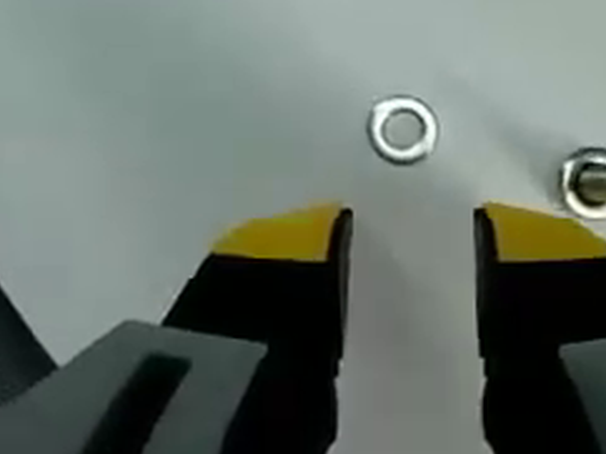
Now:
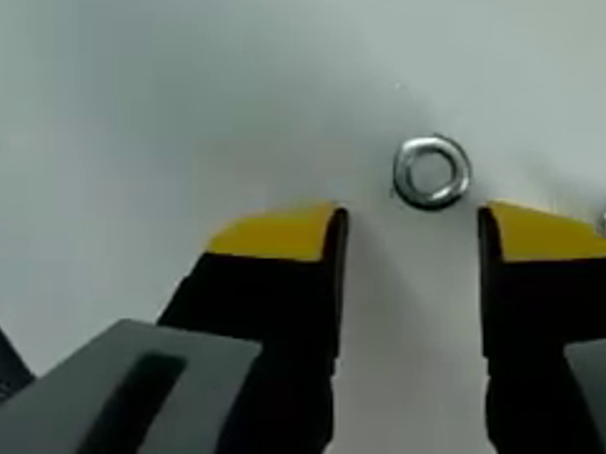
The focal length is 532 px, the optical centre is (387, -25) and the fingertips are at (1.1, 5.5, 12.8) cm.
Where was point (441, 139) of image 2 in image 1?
[412, 101]
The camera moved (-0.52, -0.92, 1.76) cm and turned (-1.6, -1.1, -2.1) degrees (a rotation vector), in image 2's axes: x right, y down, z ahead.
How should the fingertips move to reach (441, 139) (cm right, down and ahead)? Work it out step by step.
Match in image 1: (412, 101)
Lens distortion: too large to triangulate
Depth by eye ≈ 13.0 cm
Right of the camera ≈ 1.4 cm
Down from the camera ≈ 4.2 cm
From the fingertips = (right, down, depth) - fingertips = (1.4, 4.2, 13.0) - (1.1, 5.5, 12.8) = (0.3, -1.3, 0.2) cm
If I closed now, would that point be between the fingertips? maybe
